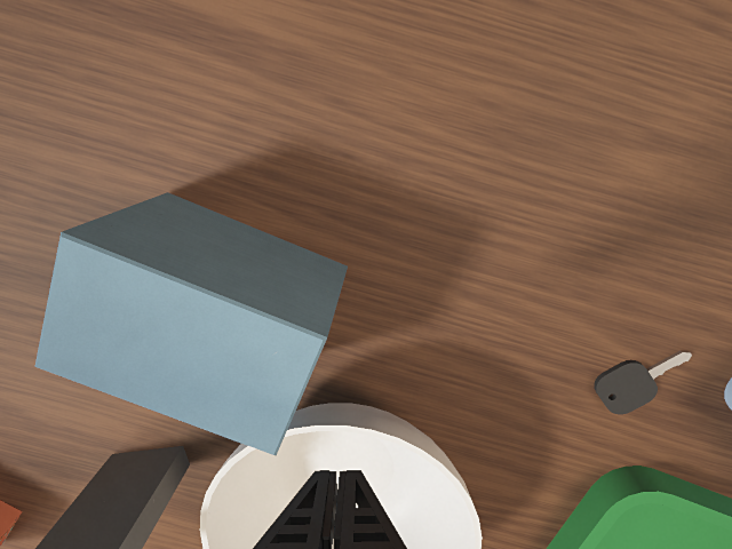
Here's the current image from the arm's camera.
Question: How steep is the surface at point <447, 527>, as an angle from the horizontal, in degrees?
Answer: 61°

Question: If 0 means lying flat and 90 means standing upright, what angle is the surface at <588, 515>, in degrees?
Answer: 90°

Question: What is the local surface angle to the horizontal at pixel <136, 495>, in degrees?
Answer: 90°

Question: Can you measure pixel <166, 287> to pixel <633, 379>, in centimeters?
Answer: 23 cm

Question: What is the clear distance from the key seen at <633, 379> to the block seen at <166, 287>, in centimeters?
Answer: 15 cm

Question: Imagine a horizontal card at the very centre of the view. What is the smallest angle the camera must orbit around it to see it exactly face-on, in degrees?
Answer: 20°

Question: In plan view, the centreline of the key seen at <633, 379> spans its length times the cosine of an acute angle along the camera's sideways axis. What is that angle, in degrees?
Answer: 37°

